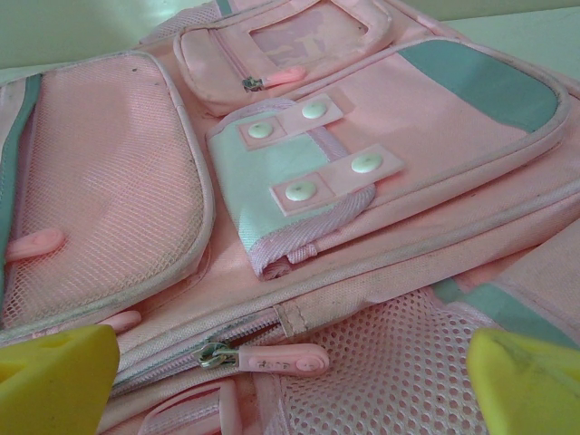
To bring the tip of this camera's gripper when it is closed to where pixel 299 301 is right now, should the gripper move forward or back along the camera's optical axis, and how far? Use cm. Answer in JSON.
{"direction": "forward", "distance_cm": 3.2}

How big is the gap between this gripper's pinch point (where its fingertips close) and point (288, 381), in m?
0.03

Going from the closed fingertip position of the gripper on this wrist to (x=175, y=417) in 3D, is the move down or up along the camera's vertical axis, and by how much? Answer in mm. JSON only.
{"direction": "down", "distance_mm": 31}

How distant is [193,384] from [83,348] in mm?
51

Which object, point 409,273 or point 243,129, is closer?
point 409,273

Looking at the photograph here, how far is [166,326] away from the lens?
0.13 metres

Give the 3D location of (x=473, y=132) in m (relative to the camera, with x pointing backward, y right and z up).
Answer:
(-0.164, 0.086, 0.039)

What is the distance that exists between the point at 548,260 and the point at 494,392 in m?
0.05

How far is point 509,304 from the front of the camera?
0.341 ft

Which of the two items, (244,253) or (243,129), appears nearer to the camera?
(244,253)

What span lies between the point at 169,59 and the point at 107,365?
241 millimetres

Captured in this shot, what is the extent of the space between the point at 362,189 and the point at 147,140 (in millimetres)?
120

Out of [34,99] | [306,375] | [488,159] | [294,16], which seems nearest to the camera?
[306,375]

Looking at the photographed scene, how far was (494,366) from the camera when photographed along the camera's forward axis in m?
0.08

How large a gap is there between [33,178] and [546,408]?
0.733 ft

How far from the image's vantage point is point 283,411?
108mm

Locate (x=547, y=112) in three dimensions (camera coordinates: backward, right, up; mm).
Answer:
(-156, 115, 46)

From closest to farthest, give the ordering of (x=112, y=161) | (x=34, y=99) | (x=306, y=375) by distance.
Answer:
1. (x=306, y=375)
2. (x=112, y=161)
3. (x=34, y=99)

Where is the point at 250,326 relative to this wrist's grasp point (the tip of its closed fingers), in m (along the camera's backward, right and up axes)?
(-0.029, -0.014, -0.004)

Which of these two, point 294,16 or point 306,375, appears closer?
point 306,375

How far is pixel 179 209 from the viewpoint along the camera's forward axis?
15.8 centimetres

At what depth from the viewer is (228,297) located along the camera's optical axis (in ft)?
0.44

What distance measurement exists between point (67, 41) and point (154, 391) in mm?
512

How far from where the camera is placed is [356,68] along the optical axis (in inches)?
8.89

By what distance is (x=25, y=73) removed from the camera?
461mm

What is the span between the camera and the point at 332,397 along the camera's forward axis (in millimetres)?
108

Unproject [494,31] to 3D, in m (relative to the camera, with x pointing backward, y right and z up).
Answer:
(-0.314, 0.184, 0.166)
